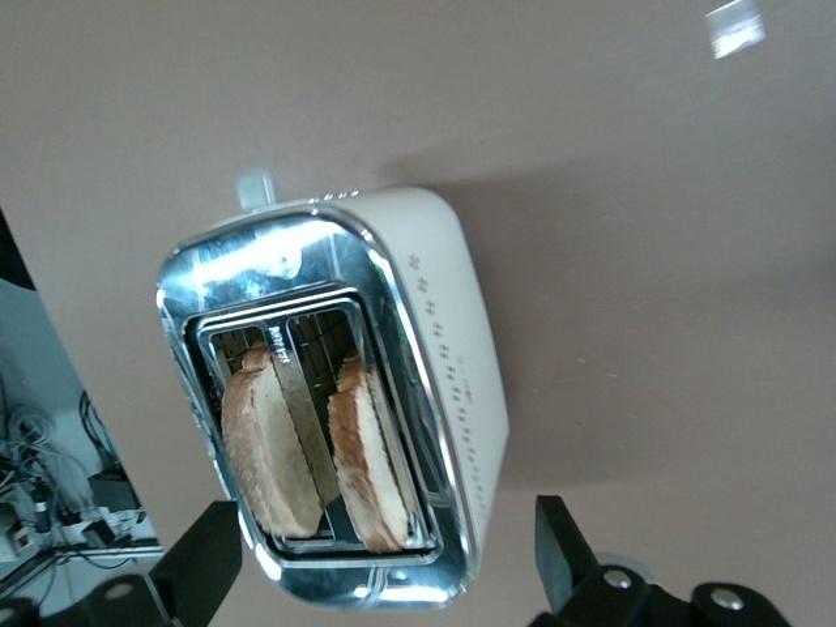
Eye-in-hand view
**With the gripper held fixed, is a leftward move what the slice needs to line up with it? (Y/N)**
N

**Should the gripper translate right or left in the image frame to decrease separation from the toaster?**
left

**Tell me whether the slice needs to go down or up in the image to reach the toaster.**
up

